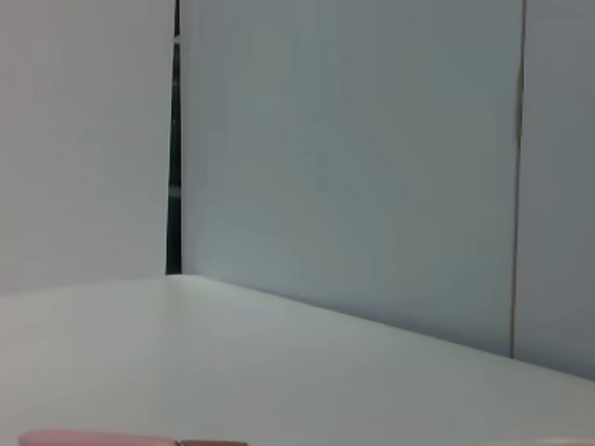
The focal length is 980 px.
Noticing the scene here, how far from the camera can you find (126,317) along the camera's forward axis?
776 mm

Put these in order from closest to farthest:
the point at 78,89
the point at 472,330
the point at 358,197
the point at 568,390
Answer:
the point at 568,390
the point at 472,330
the point at 358,197
the point at 78,89

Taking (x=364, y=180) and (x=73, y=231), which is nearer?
(x=364, y=180)

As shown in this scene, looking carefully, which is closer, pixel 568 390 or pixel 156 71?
pixel 568 390

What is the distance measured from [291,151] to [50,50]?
22.5 centimetres

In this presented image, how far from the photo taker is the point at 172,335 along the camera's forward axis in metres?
0.718

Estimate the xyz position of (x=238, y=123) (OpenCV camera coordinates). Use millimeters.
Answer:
(-54, -91, 895)

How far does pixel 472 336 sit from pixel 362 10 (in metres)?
0.271

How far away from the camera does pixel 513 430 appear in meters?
0.527

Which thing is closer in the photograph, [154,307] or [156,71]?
[154,307]

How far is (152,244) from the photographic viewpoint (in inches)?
37.50

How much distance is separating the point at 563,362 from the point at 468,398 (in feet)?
0.339

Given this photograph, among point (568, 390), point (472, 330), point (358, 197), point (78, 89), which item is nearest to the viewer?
point (568, 390)

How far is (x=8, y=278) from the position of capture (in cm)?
85.6

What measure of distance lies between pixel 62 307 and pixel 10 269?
3.18 inches

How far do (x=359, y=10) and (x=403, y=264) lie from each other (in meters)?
0.205

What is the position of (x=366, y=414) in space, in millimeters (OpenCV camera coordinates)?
(38, 106, 549)

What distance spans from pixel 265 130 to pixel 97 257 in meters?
0.198

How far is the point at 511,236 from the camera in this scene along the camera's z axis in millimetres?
681

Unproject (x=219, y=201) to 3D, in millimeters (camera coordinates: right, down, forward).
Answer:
(-74, -21, 925)

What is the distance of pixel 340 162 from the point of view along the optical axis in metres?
0.803

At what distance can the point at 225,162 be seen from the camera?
913 mm

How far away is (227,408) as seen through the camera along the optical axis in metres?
0.552
